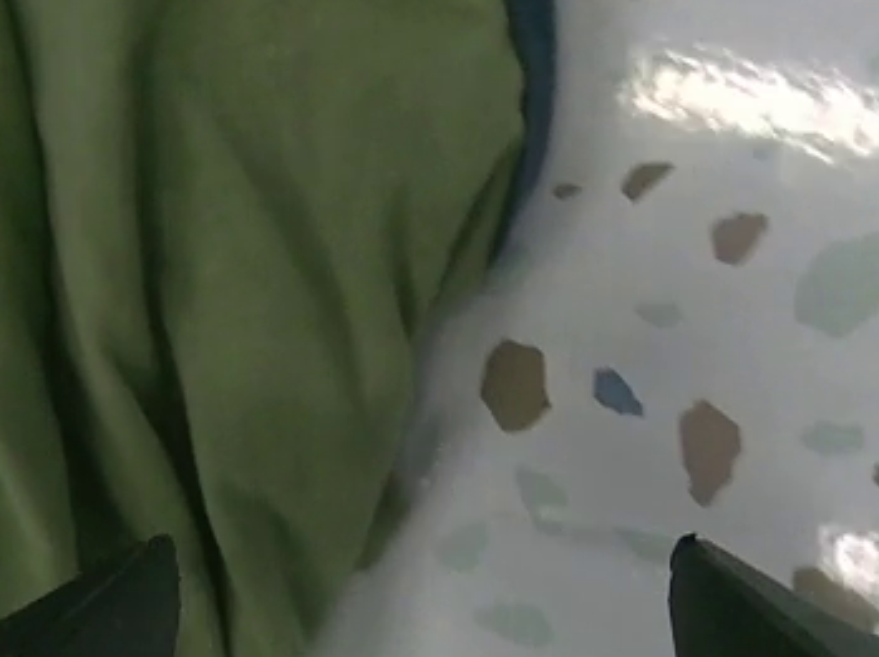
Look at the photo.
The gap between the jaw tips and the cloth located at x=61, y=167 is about 3.5in.
